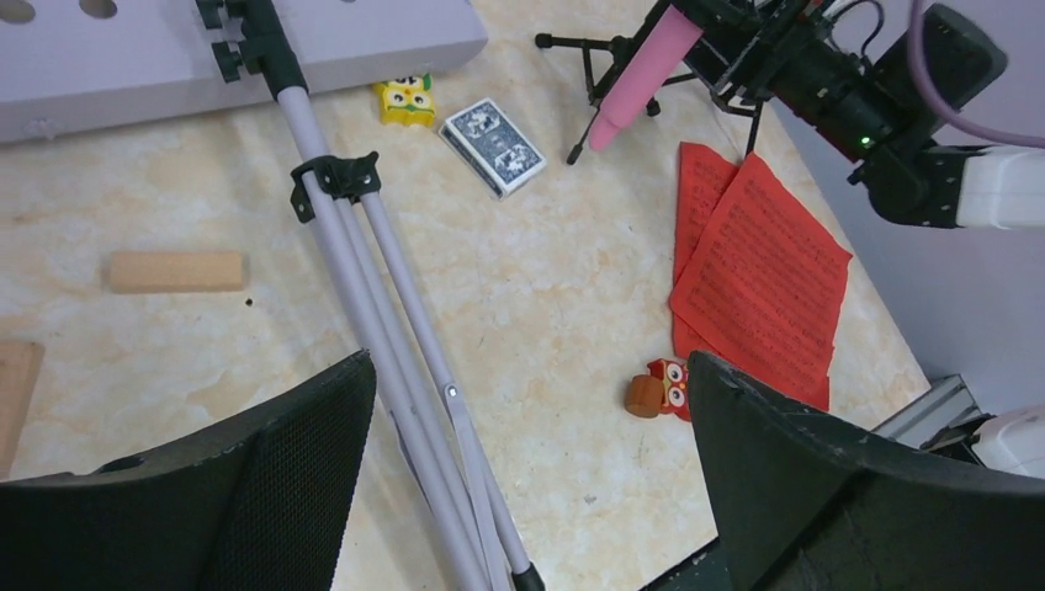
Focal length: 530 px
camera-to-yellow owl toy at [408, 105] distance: 0.482 m
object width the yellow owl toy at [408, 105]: 0.048 m
